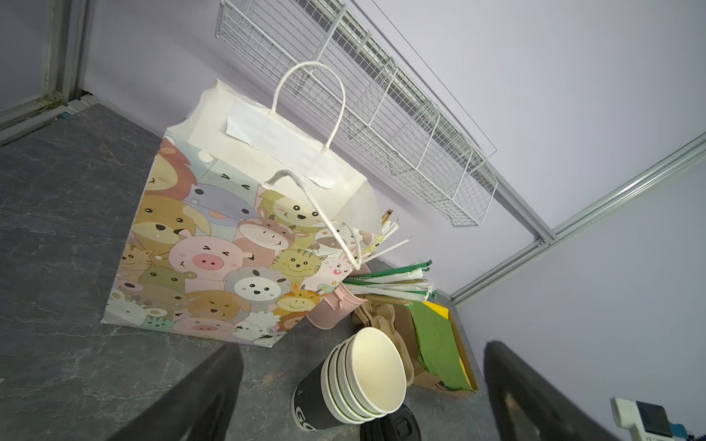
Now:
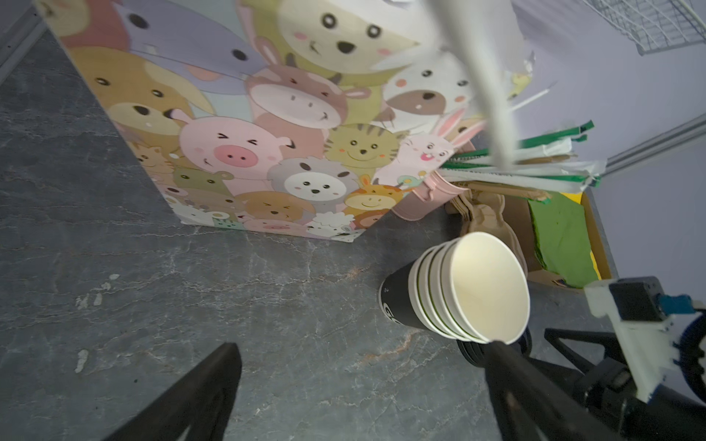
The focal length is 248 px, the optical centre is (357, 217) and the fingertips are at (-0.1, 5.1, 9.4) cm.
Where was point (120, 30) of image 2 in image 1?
[185, 192]
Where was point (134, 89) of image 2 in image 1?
[166, 216]
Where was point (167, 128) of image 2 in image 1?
[169, 239]
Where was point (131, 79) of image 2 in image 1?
[168, 211]
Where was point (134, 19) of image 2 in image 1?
[197, 190]
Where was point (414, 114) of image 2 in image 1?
[330, 247]
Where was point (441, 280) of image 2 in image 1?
[346, 369]
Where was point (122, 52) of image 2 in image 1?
[176, 200]
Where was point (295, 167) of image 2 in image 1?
[248, 272]
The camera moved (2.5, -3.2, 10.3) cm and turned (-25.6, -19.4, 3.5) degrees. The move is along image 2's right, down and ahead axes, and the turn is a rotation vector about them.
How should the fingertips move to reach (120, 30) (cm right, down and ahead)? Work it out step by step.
In image 1: (185, 192)
Lens distortion: small
Corrected for the turn = (185, 192) rotated by (25.6, 19.4, -3.5) degrees = (271, 89)
Parallax in x = 271 − 120 = 151 px
Pixels from centre = 271 − 357 = -86 px
Depth = (focal length × move right − pixels from centre × move ahead) ÷ parallax = (248 × 2.5 − (-86) × 10.3) ÷ 151 = (620 − (-885.8)) ÷ 151 = 1505.8 ÷ 151 = 10.0 cm
Right of the camera ≈ -9.6 cm
Down from the camera ≈ -7.1 cm
From the fingertips = (right, down, depth) − fingertips = (-9.6, -7.1, 10.0) − (-0.1, 5.1, 9.4) = (-9.5, -12.2, 0.6) cm
Is that point where the fingertips would close? no
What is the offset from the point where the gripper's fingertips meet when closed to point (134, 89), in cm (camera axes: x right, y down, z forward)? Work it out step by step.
In image 1: (166, 216)
Lens distortion: small
Corrected for the turn = (166, 216) rotated by (25.6, 19.4, -3.5) degrees = (263, 116)
Parallax in x = 263 − 134 = 129 px
Pixels from centre = 263 − 357 = -94 px
Depth = (focal length × move right − pixels from centre × move ahead) ÷ parallax = (248 × 2.5 − (-94) × 10.3) ÷ 129 = (620 − (-968.2)) ÷ 129 = 1588.2 ÷ 129 = 12.3 cm
Right of the camera ≈ -11.1 cm
Down from the camera ≈ -5.9 cm
From the fingertips = (right, down, depth) − fingertips = (-11.1, -5.9, 12.3) − (-0.1, 5.1, 9.4) = (-11.0, -11.0, 2.9) cm
Is that point where the fingertips would close? no
